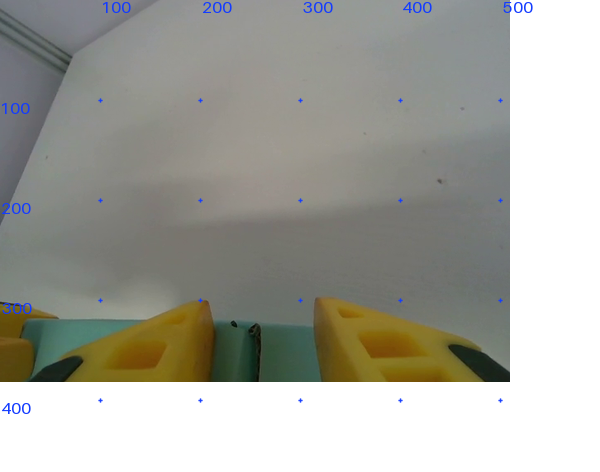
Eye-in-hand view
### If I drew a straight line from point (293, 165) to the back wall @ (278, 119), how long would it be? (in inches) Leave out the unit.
1.8

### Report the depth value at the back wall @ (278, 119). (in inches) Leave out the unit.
10.0

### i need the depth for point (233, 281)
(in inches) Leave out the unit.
8.8

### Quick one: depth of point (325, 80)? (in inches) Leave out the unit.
9.5

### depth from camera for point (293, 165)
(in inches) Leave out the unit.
9.1

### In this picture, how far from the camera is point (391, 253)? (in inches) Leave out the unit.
6.7

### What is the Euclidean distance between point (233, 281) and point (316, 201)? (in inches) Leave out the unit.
3.2

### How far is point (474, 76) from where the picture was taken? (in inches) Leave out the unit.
7.0

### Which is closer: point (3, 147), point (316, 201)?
point (316, 201)

